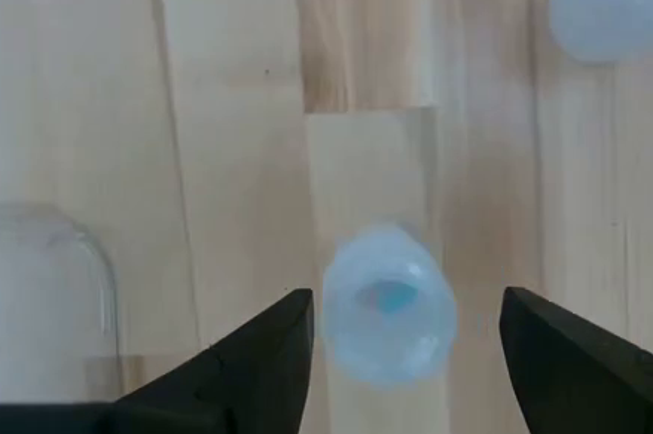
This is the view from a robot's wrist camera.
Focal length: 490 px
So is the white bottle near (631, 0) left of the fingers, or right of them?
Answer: right
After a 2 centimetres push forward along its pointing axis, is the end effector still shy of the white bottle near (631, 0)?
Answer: yep
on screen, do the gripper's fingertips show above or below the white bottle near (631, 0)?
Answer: below
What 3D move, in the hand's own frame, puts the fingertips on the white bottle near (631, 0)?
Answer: 6.1 centimetres to the right, 6.7 centimetres up, 4.5 centimetres forward
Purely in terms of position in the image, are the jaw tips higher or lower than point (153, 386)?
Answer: higher
